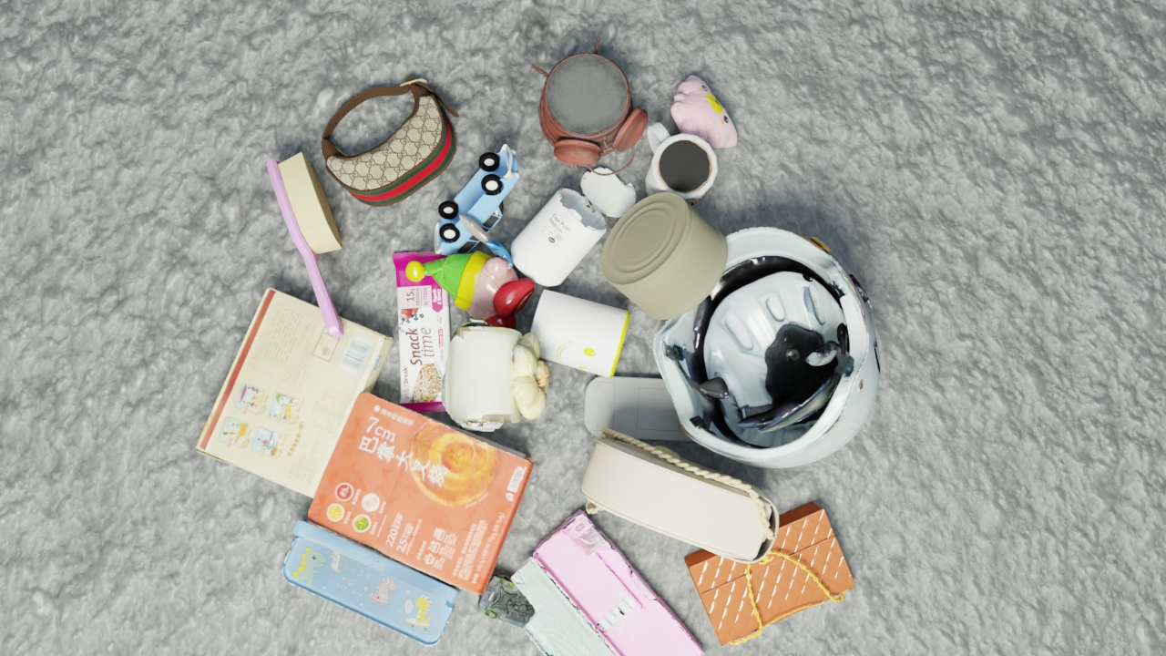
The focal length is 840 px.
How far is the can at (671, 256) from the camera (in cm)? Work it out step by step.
Edges: (621, 216), (709, 295)
Physical size: about 13.3 cm
Size in pixels = sqrt((709 - 621)^2 + (295 - 216)^2) = 118 px
Distance from the camera = focal length * physical size / size in pixels = 840 * 13.3 / 118 = 94.7 cm
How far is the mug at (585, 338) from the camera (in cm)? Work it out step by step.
Edges: (532, 321), (623, 345)
Physical size: about 11.1 cm
Size in pixels = sqrt((623 - 532)^2 + (345 - 321)^2) = 94 px
Distance from the camera = focal length * physical size / size in pixels = 840 * 11.1 / 94 = 99.2 cm
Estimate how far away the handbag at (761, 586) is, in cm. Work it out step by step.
Edges: (702, 603), (839, 543)
Physical size: about 17.7 cm
Size in pixels = sqrt((839 - 702)^2 + (603 - 543)^2) = 150 px
Distance from the camera = focal length * physical size / size in pixels = 840 * 17.7 / 150 = 99.1 cm
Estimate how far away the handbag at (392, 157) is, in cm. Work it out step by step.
Edges: (437, 93), (343, 188)
Physical size: about 16.1 cm
Size in pixels = sqrt((437 - 343)^2 + (188 - 93)^2) = 134 px
Distance from the camera = focal length * physical size / size in pixels = 840 * 16.1 / 134 = 100.9 cm
